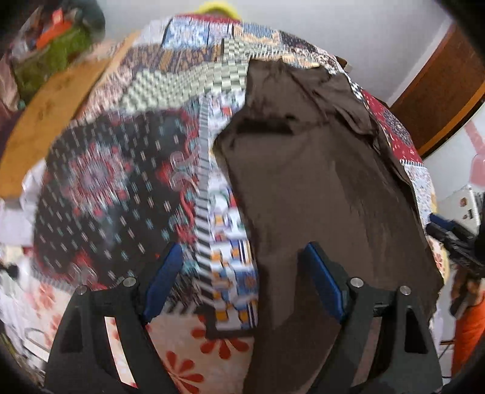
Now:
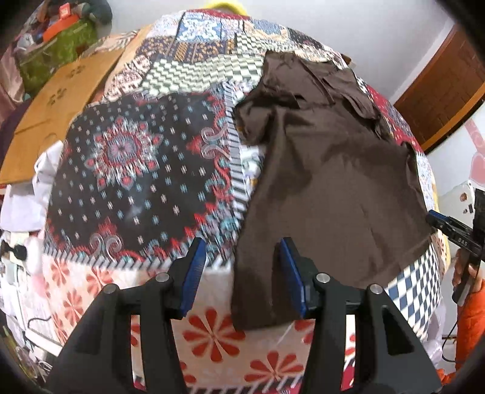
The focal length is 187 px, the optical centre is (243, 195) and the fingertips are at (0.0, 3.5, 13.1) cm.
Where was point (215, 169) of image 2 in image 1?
[180, 204]
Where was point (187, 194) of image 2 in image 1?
[153, 230]
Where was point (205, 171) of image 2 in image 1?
[170, 206]
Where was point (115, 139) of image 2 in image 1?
[87, 165]
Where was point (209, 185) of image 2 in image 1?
[173, 223]
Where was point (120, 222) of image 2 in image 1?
[94, 255]
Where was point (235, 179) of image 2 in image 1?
[200, 217]
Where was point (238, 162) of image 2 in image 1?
[205, 196]
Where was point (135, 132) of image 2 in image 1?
[107, 157]
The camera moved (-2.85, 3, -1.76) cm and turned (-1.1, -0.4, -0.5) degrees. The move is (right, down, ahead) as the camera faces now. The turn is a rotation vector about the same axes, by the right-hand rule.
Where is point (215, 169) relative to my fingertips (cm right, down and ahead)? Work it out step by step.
Same point in image 1: (180, 204)
Lens distortion: small
Corrected for the turn = (180, 204) rotated by (1.1, 0.4, 0.5) degrees = (181, 200)
Parallax in x = 181 - 215 = -34 px
Pixels from centre = 181 - 243 = -62 px
Depth = (focal length × move right - pixels from centre × move ahead) / parallax = (187 × (-2.85) - (-62) × (-1.76)) / (-34) = (-532.95 - 109.12) / (-34) = -642.07 / (-34) = 18.9 cm
Right of the camera = (x - centre x) × depth / focal length = (215 - 243) × 18.9 / 187 = -2.8 cm
Down from the camera = (y - centre y) × depth / focal length = (169 - 195) × 18.9 / 187 = -2.6 cm
From the fingertips = (right, down, depth) - fingertips = (-2.8, -2.6, 18.9) - (0.0, 3.5, 13.1) = (-2.8, -6.1, 5.8) cm
Is that point where the fingertips would close? no
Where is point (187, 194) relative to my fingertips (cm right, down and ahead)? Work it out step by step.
Same point in image 1: (153, 230)
Lens distortion: too large to triangulate
Depth ≈ 17.2 cm
Right of the camera ≈ -5.3 cm
Down from the camera ≈ -0.2 cm
From the fingertips = (right, down, depth) - fingertips = (-5.3, -0.2, 17.2) - (0.0, 3.5, 13.1) = (-5.3, -3.7, 4.1) cm
Is that point where the fingertips would close? no
